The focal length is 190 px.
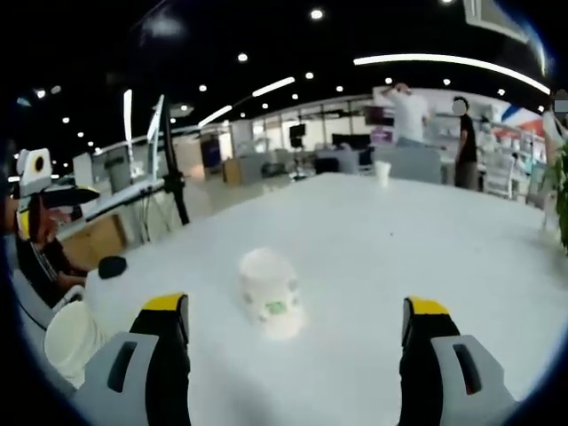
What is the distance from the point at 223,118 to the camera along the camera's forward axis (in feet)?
15.95

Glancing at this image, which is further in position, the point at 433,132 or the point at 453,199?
the point at 433,132

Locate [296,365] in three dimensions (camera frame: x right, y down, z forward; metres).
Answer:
(0.003, 0.141, 0.136)

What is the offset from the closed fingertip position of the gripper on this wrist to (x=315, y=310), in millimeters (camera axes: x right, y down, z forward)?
(15, 57, 75)

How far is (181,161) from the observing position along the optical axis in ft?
15.42

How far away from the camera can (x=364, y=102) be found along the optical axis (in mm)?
4318

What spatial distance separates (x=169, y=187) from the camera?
21.97 inches

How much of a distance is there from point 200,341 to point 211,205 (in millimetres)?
3733

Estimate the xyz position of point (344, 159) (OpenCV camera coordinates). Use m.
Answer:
(1.102, -1.207, 3.794)

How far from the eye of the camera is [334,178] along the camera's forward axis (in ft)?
3.03

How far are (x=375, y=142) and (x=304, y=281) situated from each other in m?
2.95

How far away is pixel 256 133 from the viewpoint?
5.20m

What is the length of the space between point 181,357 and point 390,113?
10.286 ft

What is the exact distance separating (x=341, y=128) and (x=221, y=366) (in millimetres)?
5602

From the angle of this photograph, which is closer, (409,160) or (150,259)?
(150,259)

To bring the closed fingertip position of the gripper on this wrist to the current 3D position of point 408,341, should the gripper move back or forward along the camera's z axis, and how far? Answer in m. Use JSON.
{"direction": "back", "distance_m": 0.063}

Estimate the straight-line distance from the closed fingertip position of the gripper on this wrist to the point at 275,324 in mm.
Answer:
75

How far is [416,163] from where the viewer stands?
92.4 centimetres

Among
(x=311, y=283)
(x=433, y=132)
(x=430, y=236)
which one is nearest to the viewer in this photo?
(x=311, y=283)

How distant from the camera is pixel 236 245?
37.3cm

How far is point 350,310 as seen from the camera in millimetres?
195

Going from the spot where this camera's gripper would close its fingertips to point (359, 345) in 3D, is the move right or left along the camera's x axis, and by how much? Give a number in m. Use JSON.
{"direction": "right", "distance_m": 0.055}

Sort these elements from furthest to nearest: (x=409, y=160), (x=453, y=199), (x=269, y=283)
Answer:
(x=409, y=160), (x=453, y=199), (x=269, y=283)

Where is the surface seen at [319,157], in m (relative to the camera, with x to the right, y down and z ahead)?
(0.631, -1.424, 4.421)

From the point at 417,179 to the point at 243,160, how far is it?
4.46 meters

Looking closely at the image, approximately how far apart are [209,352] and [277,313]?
0.09m

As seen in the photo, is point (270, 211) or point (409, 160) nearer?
point (270, 211)
